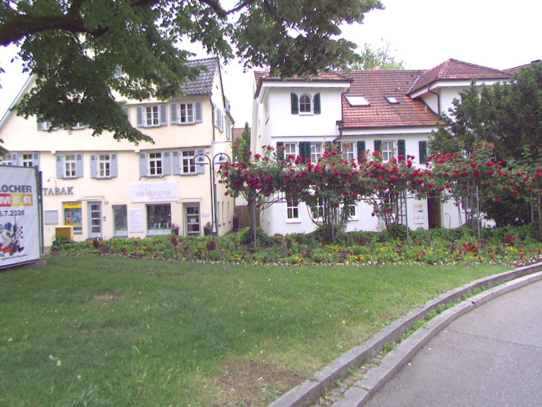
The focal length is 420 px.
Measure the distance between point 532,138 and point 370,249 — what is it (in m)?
7.66

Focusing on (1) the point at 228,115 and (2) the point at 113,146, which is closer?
(2) the point at 113,146

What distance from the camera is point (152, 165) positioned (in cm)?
2329

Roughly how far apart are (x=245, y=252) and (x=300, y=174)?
9.77ft

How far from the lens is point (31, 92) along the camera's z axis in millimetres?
11431

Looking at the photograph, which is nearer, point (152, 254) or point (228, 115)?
point (152, 254)

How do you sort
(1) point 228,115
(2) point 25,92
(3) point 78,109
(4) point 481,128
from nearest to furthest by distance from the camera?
(3) point 78,109
(2) point 25,92
(4) point 481,128
(1) point 228,115

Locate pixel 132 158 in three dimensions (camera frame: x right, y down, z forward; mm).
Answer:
(-7370, -2313, 21539)

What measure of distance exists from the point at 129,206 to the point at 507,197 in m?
16.8

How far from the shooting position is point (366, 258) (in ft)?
30.6

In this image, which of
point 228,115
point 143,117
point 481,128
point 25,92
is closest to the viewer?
point 25,92

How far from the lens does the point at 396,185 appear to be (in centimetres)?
1269

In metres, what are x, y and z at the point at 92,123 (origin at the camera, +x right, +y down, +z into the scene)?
(-4.15, -1.78, 9.31)

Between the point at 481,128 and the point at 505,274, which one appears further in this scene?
the point at 481,128

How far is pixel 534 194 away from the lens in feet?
46.7

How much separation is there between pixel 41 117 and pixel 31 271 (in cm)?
586

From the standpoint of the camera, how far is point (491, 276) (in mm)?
7954

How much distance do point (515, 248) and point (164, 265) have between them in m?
8.51

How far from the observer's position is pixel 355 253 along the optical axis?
1029 cm

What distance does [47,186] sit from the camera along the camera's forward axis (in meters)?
21.8

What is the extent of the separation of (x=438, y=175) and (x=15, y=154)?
829 inches

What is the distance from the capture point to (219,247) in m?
11.5

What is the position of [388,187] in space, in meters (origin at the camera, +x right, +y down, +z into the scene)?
(3.33, -0.43, 12.36)
